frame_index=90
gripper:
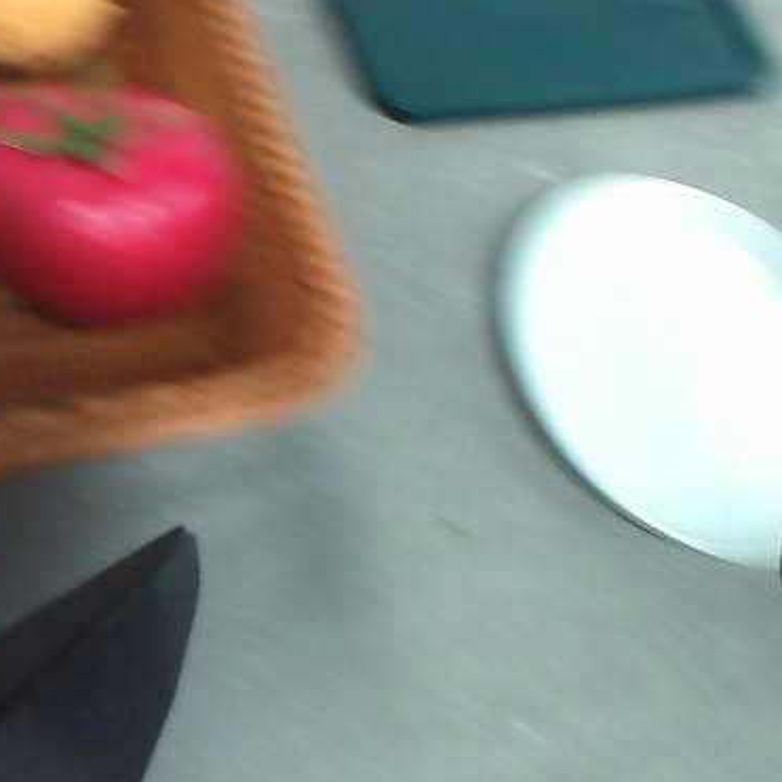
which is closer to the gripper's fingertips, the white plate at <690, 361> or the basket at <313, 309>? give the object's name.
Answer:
The basket
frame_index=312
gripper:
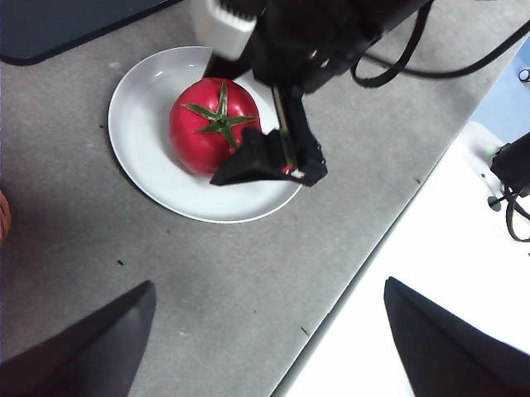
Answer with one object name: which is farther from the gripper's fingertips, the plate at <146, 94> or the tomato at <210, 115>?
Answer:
The plate
